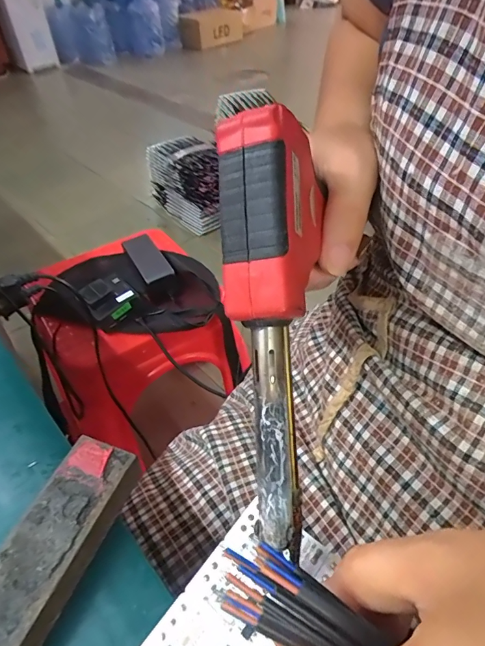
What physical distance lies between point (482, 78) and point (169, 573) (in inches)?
11.47

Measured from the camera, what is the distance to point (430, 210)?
0.554 feet

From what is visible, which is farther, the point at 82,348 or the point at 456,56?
the point at 82,348

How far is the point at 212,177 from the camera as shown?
1451mm

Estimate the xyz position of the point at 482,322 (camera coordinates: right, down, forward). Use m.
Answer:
(0.102, 0.000, 0.173)

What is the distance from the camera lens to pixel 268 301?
0.147m

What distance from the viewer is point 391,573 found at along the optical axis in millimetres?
128

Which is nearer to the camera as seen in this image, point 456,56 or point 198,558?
point 456,56

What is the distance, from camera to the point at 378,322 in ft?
0.795

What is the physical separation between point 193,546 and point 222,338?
1.476 feet

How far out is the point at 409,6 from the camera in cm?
16.5

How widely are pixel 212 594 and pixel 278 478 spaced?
63 mm

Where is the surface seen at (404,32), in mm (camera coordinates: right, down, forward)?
(68, -122, 171)

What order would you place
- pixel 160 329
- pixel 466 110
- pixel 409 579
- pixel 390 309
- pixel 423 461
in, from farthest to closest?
pixel 160 329
pixel 390 309
pixel 423 461
pixel 466 110
pixel 409 579

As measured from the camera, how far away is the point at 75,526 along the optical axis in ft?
0.564

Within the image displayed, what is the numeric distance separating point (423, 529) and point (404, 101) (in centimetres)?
20.1

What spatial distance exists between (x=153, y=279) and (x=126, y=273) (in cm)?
12.2

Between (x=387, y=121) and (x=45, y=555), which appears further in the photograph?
(x=387, y=121)

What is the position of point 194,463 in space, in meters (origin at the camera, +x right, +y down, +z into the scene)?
(-0.036, 0.106, 0.310)

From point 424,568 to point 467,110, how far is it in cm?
15.2

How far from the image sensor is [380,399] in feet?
0.764

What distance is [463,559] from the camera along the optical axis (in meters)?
0.113

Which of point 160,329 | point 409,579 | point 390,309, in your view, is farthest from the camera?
point 160,329
